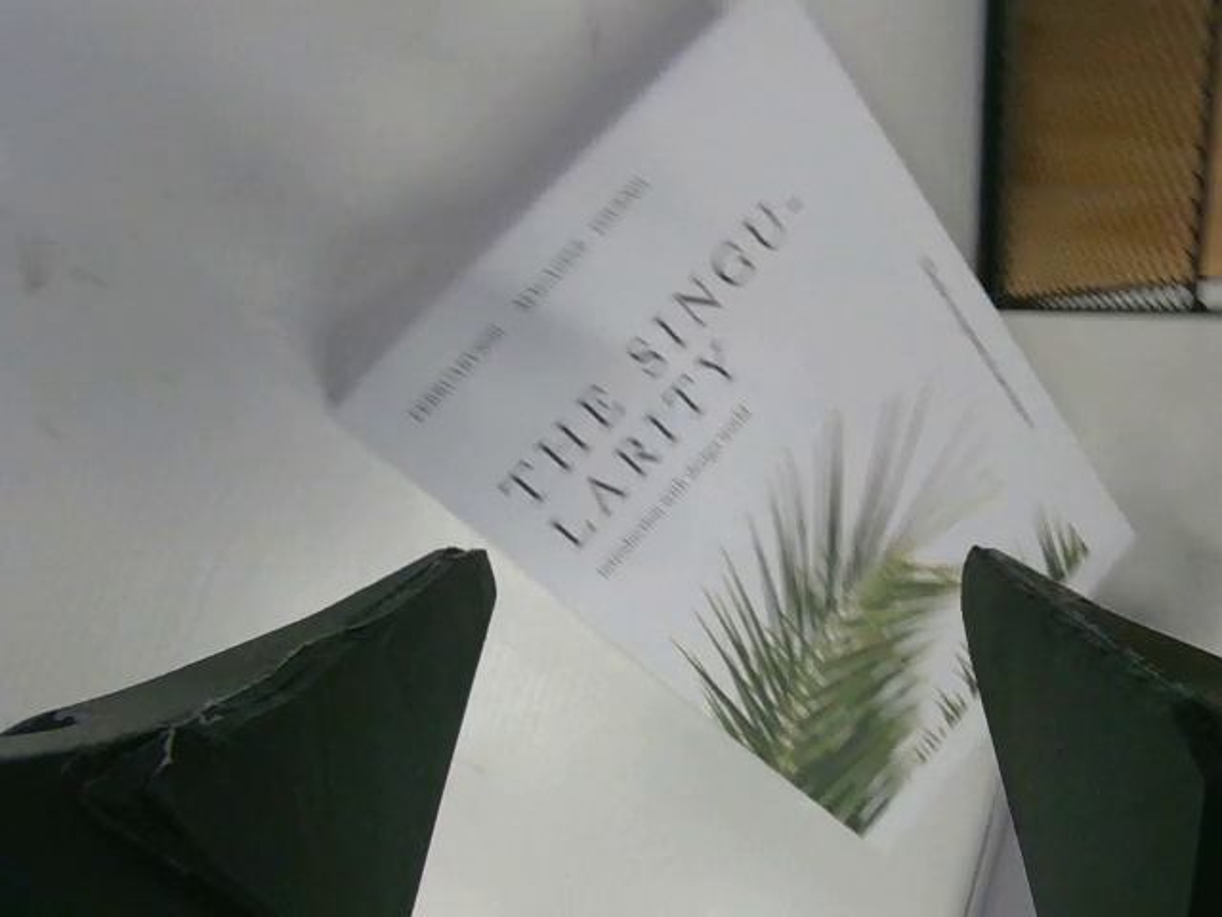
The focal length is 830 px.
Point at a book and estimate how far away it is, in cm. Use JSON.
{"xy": [709, 396], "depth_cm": 25.6}
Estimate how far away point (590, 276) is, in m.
0.23
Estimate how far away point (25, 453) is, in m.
0.21
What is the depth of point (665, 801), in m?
0.33
